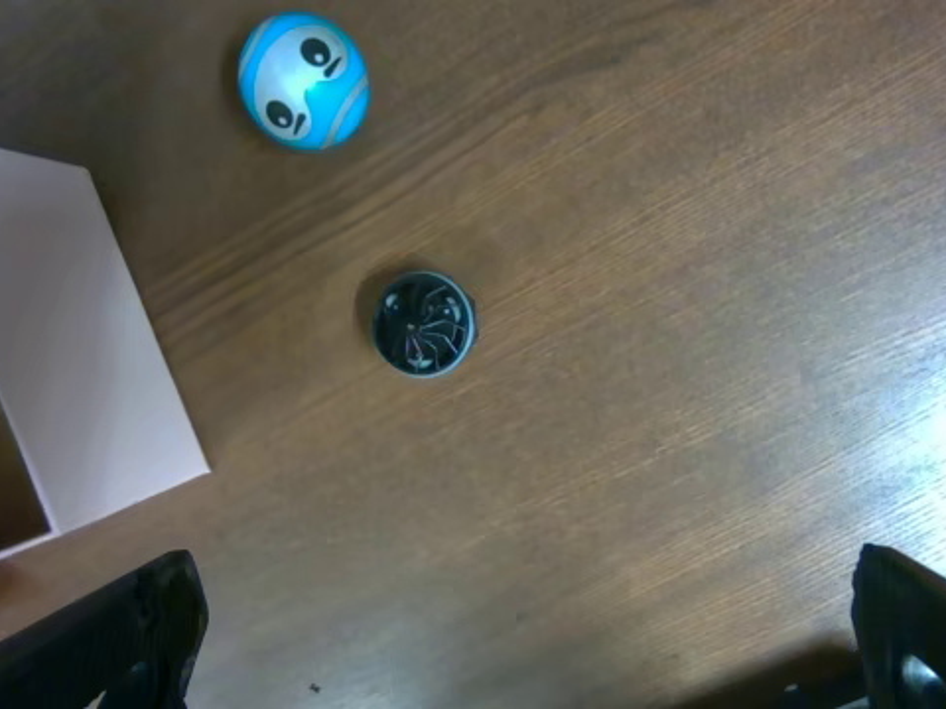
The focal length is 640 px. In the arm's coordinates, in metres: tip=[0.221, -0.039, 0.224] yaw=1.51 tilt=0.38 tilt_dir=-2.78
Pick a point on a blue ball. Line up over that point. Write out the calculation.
Blue ball: pixel (304, 71)
Where the gripper would land: (587, 381)
Gap right in the picture ≈ -0.124 m
Gap up in the picture ≈ 0.141 m
Picture right, in the arm's axes = (cos(yaw), sin(yaw)) = (cos(1.51), sin(1.51)) = (0.061, 0.998)
Picture up, in the arm's axes = (-sin(yaw), cos(yaw)) = (-0.998, 0.061)
Move = gap right * picture right + gap up * picture up = -0.124 * (0.061, 0.998) + 0.141 * (-0.998, 0.061) = (-0.148, -0.115) m
Goal = tip + move = (0.221, -0.039) + (-0.148, -0.115) = (0.073, -0.154) m
Length of the move = sqrt((-0.148)^2 + (-0.115)^2) = 0.187 m
Lined up already (within 0.02 m)? 0.187 >= 0.02, so no
